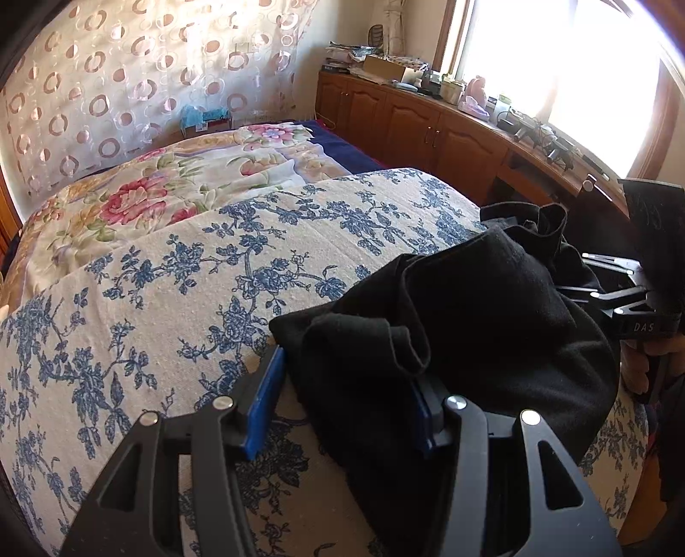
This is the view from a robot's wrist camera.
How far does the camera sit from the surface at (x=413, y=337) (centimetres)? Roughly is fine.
10
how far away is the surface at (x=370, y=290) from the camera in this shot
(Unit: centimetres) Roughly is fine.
12
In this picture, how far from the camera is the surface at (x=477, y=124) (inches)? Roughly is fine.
36
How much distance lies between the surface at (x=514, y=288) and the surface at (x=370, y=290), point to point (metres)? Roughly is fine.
0.07
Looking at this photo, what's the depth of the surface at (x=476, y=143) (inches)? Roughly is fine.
38
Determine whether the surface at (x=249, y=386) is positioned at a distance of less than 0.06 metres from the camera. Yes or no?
No.
